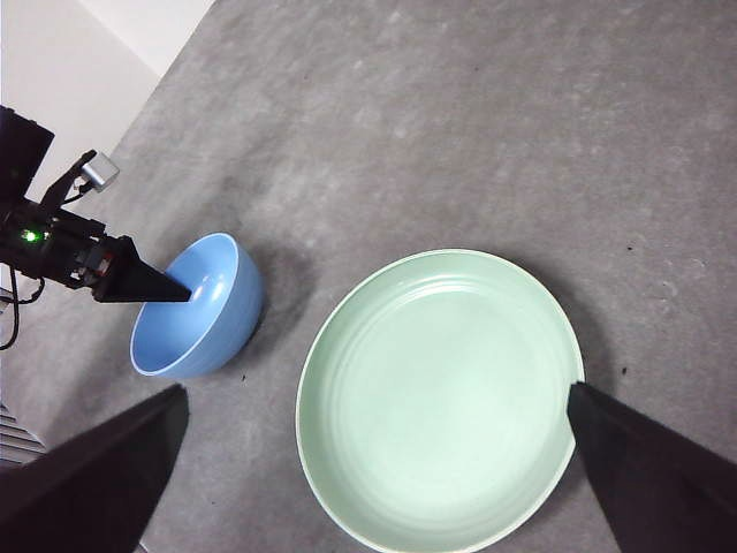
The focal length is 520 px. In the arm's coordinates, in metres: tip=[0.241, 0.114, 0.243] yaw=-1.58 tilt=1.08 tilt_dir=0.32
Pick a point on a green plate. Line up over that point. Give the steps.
Green plate: pixel (435, 438)
Going straight down, the gripper lands at: (589, 539)
Offset right in the picture ≈ -0.081 m
Offset up in the picture ≈ 0.062 m
Picture right, in the arm's axes = (cos(yaw), sin(yaw)) = (cos(-1.58), sin(-1.58)) = (-0.009, -1.000)
Picture up, in the arm's axes = (-sin(yaw), cos(yaw)) = (1.000, -0.009)
Move = offset right * picture right + offset up * picture up = -0.081 * (-0.009, -1.000) + 0.062 * (1.000, -0.009) = (0.063, 0.080) m
New position = tip + move = (0.241, 0.114) + (0.063, 0.080) = (0.304, 0.194) m
Length of the move = sqrt(0.063^2 + 0.080^2) = 0.102 m
Already lined up (within 0.02 m)? 0.102 >= 0.02, so no
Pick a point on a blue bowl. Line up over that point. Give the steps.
Blue bowl: pixel (180, 339)
Going straight down, the gripper lands at: (589, 539)
Offset right in the picture ≈ -0.320 m
Offset up in the picture ≈ 0.182 m
Picture right, in the arm's axes = (cos(yaw), sin(yaw)) = (cos(-1.58), sin(-1.58)) = (-0.009, -1.000)
Picture up, in the arm's axes = (-sin(yaw), cos(yaw)) = (1.000, -0.009)
Move = offset right * picture right + offset up * picture up = -0.320 * (-0.009, -1.000) + 0.182 * (1.000, -0.009) = (0.185, 0.318) m
New position = tip + move = (0.241, 0.114) + (0.185, 0.318) = (0.426, 0.432) m
Length of the move = sqrt(0.185^2 + 0.318^2) = 0.368 m
Already lined up (within 0.02 m)? 0.368 >= 0.02, so no
